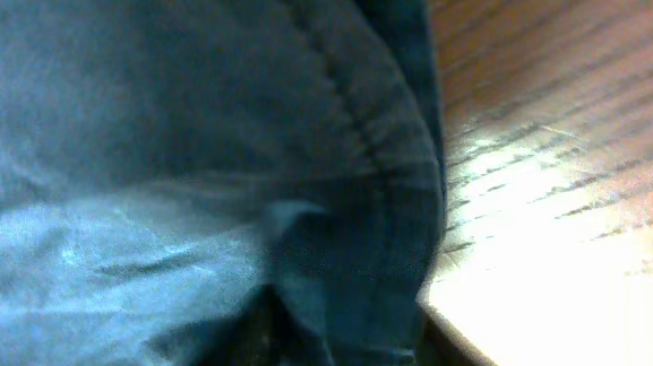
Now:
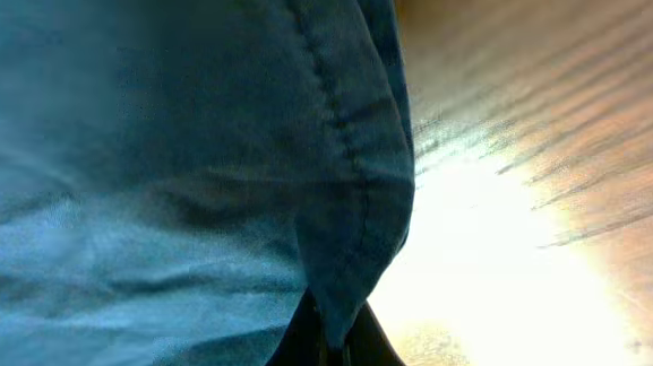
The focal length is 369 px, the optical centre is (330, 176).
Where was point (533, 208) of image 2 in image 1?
out of view
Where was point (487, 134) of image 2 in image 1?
[609, 116]
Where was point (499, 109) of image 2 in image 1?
[635, 78]
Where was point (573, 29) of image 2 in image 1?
out of view
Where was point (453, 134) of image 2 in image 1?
[559, 115]
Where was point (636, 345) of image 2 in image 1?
out of view
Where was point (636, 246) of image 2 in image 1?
out of view
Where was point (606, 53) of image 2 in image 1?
out of view
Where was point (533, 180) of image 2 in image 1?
out of view
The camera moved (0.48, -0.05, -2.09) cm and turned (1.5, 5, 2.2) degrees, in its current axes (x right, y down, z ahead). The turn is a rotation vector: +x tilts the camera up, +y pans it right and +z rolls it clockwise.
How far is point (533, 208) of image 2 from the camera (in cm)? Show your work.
Match in image 1: out of view, so can't triangulate
Depth ≈ 9.9 cm
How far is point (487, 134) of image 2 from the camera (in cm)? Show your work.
Match in image 1: (609, 116)
Lens distortion: small
Corrected for the turn = (609, 116) rotated by (-1.5, -5, -2.2) degrees = (558, 120)
Parallax in x = 558 − 487 = 71 px
Pixels from centre = 558 − 330 = 228 px
Depth = (focal length × move right − pixels from centre × move ahead) / parallax = (369 × 0.48 − 228 × (-2.09)) / 71 = (177.12 − (-476.52)) / 71 = 653.64 / 71 = 9.2 cm
